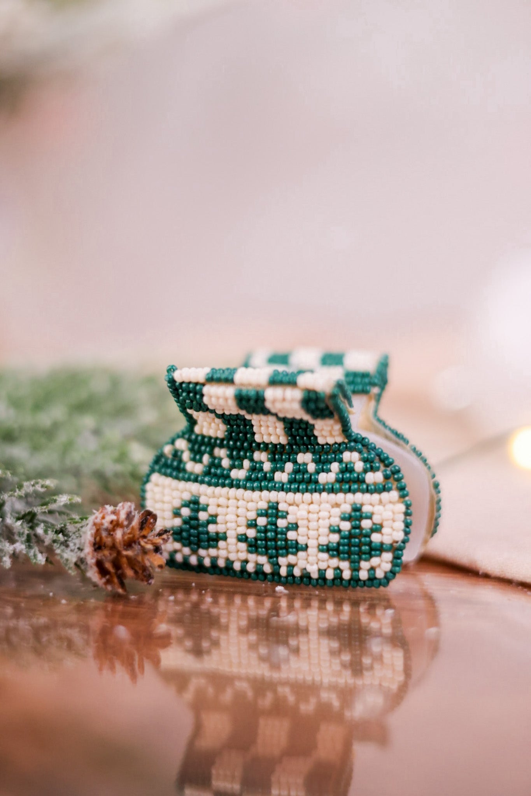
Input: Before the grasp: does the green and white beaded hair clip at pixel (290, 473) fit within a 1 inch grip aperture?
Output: no
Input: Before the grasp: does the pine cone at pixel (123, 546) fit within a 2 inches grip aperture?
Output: yes
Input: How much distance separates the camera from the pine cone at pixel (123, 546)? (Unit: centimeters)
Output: From the lens, the pine cone at pixel (123, 546) is about 21.3 centimeters away.
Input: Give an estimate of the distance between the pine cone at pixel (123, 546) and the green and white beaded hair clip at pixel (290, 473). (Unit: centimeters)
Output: The green and white beaded hair clip at pixel (290, 473) lies at a distance from the pine cone at pixel (123, 546) of about 4.2 centimeters.
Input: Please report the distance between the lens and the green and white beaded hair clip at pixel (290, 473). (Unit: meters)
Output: The green and white beaded hair clip at pixel (290, 473) appears at a camera distance of 0.229 meters.
